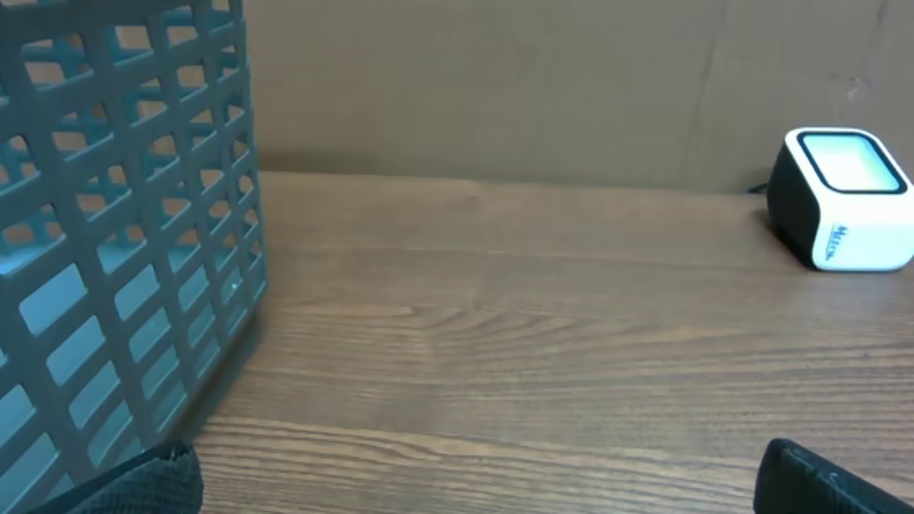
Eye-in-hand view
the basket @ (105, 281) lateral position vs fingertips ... Left: 137 mm.
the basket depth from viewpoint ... 200 mm.
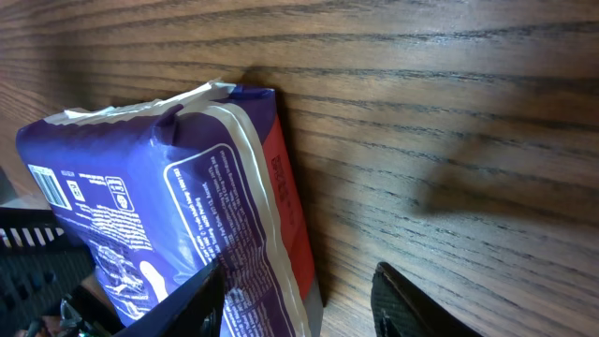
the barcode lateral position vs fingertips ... Left: 109 mm.
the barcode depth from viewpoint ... 130 mm.
